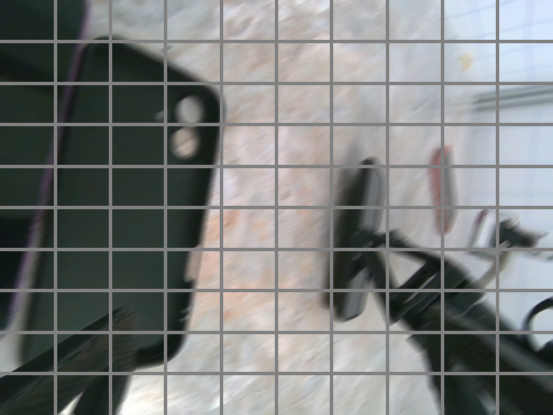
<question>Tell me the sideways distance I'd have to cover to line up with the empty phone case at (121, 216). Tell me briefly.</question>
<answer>It's 74 millimetres to the left.</answer>
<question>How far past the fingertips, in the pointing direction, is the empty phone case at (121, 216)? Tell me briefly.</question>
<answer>Still 68 millimetres.</answer>
